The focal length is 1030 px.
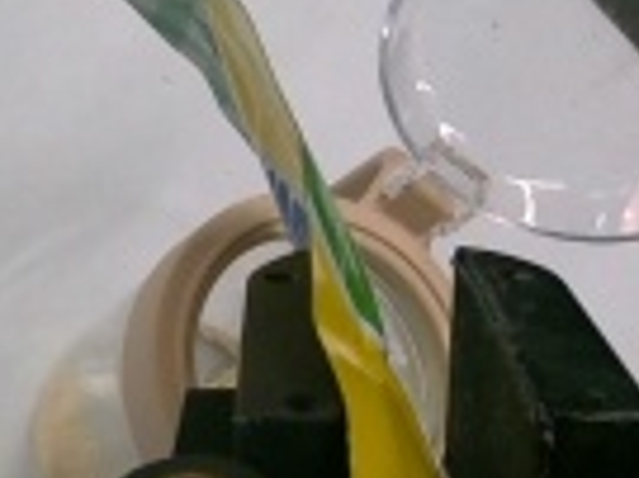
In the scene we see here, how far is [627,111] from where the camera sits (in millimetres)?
213

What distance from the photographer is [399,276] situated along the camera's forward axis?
231mm

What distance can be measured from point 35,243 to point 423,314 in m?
0.117

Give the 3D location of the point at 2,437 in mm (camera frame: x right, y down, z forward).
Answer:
(-83, 52, 263)

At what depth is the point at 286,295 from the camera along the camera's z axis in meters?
0.110

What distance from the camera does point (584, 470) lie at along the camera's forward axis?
77mm

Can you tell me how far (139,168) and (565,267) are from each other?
0.542 ft

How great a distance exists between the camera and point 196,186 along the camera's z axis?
31.9 cm

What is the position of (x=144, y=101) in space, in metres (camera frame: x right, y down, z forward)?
(-0.054, -0.042, 0.320)

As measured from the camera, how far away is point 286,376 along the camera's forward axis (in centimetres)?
8.9

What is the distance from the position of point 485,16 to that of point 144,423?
0.105 metres

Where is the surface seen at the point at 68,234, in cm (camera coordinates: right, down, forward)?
(-7.1, -0.1, 29.2)

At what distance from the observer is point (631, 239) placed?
0.216 metres

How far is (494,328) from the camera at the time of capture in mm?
93

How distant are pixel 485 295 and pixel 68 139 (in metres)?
0.225

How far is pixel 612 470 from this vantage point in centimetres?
7.8

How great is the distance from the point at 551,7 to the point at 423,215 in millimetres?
53
